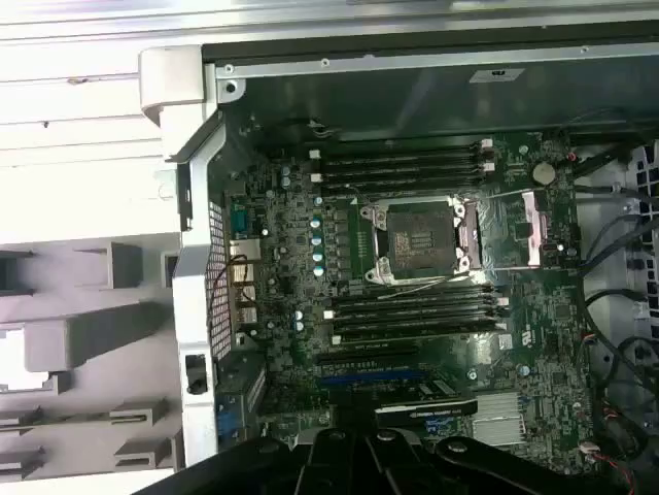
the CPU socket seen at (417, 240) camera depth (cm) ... 35.9
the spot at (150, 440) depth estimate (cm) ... 35.9
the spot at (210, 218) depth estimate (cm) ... 22.6
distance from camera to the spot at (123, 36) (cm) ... 37.8
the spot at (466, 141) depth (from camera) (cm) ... 36.6
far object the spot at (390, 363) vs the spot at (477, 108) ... spot at (390, 363)
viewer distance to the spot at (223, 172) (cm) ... 28.2
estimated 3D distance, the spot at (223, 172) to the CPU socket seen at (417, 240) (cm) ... 17.5
